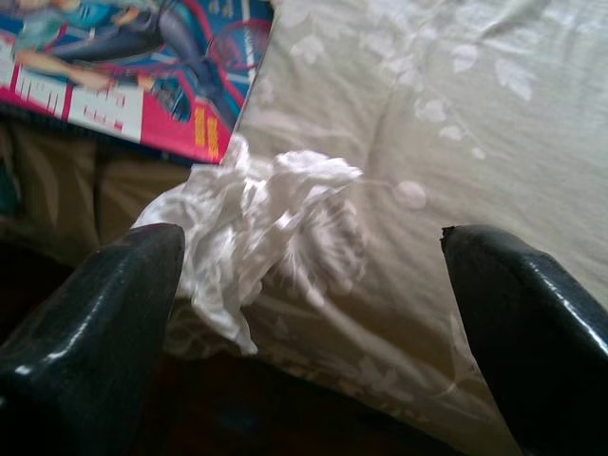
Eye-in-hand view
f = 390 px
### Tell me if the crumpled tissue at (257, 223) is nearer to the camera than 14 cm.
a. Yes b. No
b

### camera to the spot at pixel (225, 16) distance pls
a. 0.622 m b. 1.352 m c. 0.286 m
c

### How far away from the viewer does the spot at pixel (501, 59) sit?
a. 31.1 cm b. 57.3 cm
a

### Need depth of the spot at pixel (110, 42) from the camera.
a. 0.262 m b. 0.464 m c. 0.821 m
a

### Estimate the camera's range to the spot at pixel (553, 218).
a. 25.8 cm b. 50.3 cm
a

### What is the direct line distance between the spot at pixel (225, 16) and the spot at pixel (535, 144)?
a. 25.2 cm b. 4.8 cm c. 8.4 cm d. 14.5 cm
a

